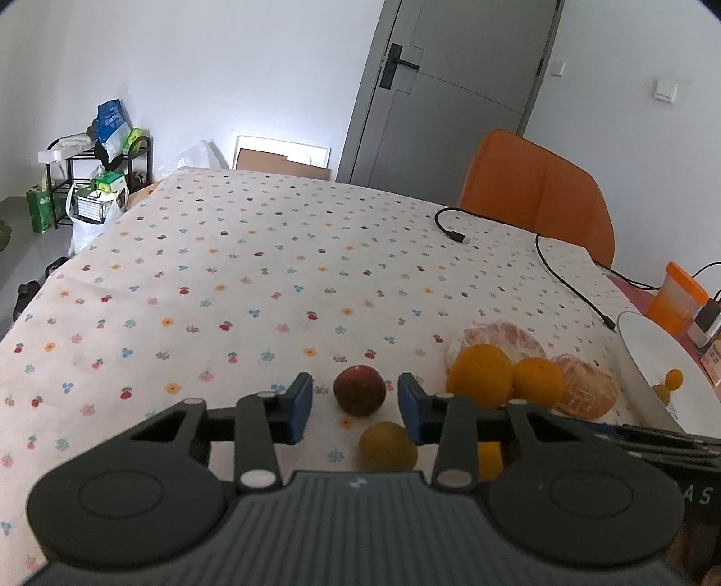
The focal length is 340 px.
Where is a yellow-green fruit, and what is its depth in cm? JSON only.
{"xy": [386, 448], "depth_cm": 13.1}
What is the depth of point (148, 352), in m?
0.16
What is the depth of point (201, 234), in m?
0.26
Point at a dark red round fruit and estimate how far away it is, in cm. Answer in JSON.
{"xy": [359, 387], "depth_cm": 15.7}
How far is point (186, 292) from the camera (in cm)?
20.2
